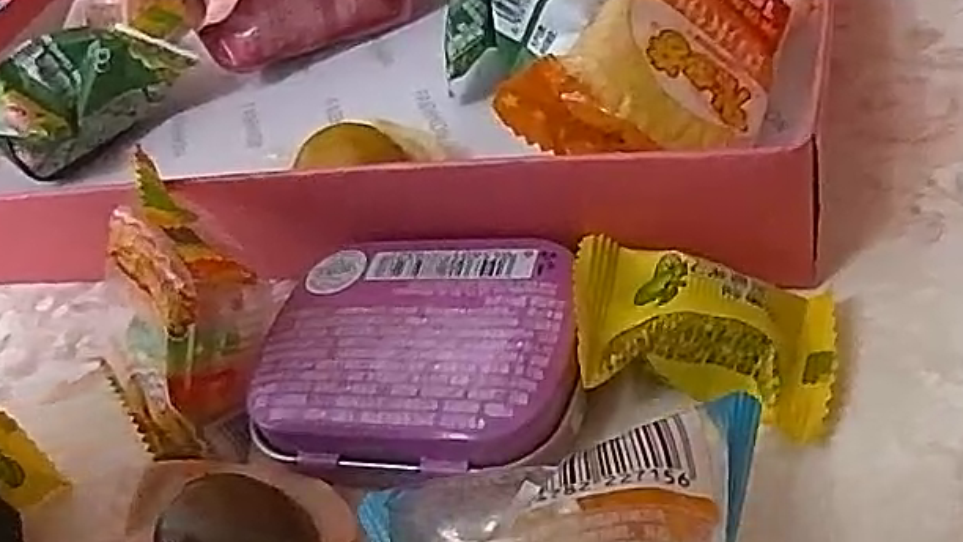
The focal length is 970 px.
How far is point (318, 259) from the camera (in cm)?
18.6
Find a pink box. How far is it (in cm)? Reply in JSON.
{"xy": [745, 207], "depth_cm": 15.9}
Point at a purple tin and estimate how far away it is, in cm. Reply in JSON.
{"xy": [413, 356], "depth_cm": 15.4}
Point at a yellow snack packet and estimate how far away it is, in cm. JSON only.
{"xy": [710, 328], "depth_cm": 14.8}
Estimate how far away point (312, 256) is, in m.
0.19
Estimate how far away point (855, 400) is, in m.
0.16
